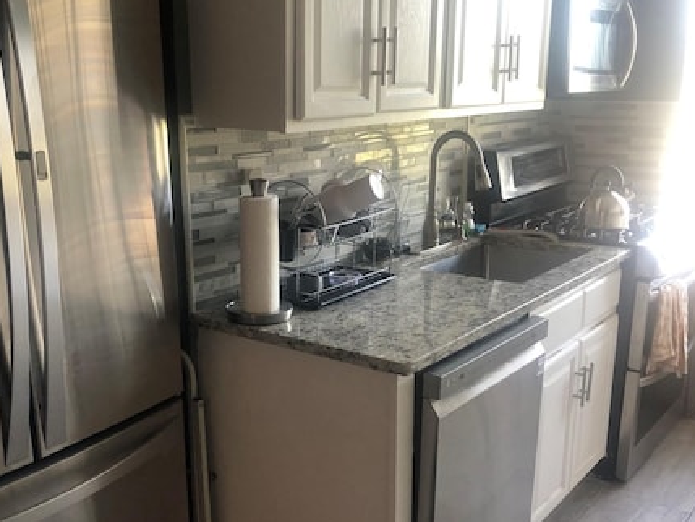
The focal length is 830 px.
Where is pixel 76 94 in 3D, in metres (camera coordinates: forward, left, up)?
(1.68, 0.55, 0.34)

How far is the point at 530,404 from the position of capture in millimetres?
2294

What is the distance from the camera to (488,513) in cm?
220

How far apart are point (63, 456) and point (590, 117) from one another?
296 centimetres

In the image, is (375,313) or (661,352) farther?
(661,352)

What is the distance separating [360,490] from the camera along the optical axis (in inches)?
76.8

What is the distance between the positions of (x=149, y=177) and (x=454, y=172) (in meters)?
1.66

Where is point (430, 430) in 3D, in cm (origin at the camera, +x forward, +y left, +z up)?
(190, -19, -39)

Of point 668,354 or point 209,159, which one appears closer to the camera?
point 209,159

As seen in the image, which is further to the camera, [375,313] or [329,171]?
[329,171]

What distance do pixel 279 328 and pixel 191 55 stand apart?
701 millimetres

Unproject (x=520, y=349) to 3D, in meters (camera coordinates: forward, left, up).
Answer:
(2.23, -0.46, -0.24)

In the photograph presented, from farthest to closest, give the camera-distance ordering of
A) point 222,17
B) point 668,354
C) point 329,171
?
point 668,354 > point 329,171 > point 222,17

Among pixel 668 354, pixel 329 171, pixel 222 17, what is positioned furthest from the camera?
pixel 668 354

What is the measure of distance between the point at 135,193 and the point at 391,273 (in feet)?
3.21

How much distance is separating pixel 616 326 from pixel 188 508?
1704mm

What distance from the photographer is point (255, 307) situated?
2054 millimetres

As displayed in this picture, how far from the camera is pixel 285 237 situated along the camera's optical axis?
2.33m

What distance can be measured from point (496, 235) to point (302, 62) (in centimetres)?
152

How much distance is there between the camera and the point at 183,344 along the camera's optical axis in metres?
2.16

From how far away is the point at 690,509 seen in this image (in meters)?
3.01

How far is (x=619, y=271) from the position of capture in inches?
120

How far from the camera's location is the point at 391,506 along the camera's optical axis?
191 cm
